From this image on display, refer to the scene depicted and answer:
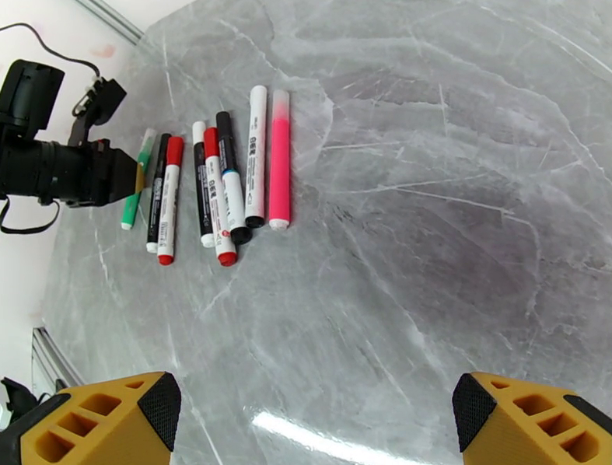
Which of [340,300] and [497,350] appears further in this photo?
[340,300]

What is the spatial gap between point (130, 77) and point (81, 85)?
0.16 metres

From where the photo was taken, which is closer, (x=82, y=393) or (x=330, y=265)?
(x=82, y=393)

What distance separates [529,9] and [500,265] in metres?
0.26

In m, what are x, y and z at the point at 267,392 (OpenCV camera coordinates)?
(-0.029, 0.120, 0.225)

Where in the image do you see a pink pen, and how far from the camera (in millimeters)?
(279, 163), 260 millimeters

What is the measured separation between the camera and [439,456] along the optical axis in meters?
0.16

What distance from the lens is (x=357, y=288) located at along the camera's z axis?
0.22m

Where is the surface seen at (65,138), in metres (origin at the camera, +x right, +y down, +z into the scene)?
(-0.524, -0.202, 0.537)

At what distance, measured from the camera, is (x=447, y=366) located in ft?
0.58

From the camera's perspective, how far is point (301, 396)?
0.699ft

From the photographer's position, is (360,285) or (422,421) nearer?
(422,421)

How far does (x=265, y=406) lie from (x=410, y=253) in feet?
0.51

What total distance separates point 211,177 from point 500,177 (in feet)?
0.78

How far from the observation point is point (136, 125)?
1.411 feet

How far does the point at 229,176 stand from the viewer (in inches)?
10.95

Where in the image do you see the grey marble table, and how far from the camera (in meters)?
(431, 229), 0.204 meters

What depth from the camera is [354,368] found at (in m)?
0.20

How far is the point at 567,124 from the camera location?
0.559 ft
